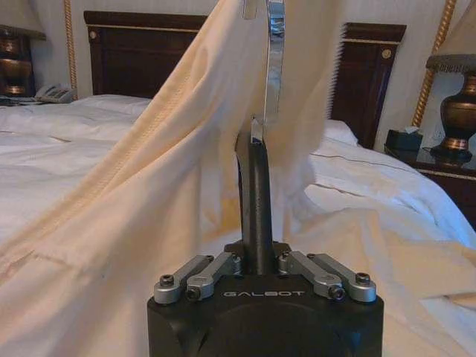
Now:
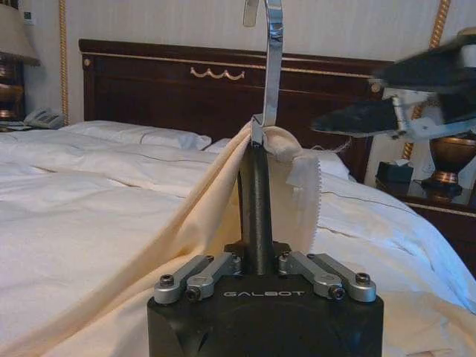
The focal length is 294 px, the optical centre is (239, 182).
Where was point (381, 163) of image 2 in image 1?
[390, 131]
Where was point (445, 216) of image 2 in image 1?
[453, 180]
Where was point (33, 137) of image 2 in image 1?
[47, 110]
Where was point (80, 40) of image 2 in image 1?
[85, 12]
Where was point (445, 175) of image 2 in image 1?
[455, 141]
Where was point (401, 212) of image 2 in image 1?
[409, 174]
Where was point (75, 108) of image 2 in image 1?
[84, 83]
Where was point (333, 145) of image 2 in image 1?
[343, 114]
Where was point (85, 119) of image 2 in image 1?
[94, 93]
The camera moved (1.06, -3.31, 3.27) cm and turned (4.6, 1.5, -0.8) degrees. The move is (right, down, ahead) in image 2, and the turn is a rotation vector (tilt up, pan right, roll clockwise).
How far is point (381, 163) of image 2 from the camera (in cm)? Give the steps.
Match in image 1: (390, 131)
Lens distortion: small
With the camera's turn undone = (390, 131) rotated by (-4.6, -1.5, 0.8) degrees = (379, 158)
Shift in y = 158 - 163 = -5 px, too small to triangulate
Estimated depth ≈ 157.8 cm
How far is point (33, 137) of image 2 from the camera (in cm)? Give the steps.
Match in image 1: (47, 110)
Lens distortion: small
With the camera's turn undone = (47, 110) rotated by (-4.6, -1.5, 0.8) degrees = (40, 131)
Shift in x = 40 - 33 = 7 px, too small to triangulate
Estimated depth ≈ 119.8 cm
